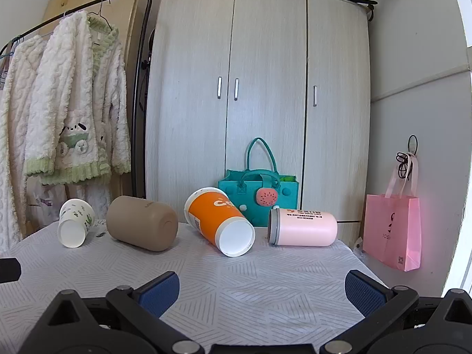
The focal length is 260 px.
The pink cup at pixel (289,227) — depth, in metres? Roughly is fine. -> 0.42
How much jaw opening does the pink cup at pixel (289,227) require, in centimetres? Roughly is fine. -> 6
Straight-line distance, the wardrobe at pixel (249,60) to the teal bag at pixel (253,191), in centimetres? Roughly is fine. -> 60
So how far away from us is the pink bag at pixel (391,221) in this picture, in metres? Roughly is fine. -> 0.92
